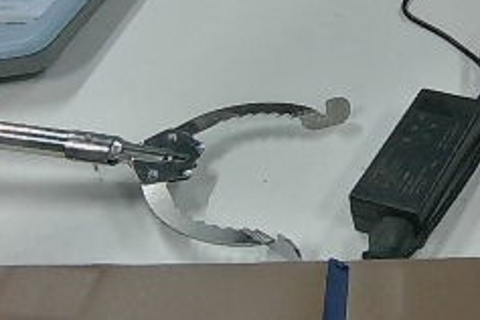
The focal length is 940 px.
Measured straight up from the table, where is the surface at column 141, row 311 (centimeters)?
7.8
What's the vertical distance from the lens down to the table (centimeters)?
40.3
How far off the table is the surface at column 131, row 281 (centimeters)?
7.8
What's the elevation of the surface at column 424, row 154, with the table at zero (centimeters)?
2.9
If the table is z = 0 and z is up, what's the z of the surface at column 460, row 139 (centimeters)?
2.9
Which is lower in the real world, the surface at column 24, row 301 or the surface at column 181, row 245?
surface at column 181, row 245
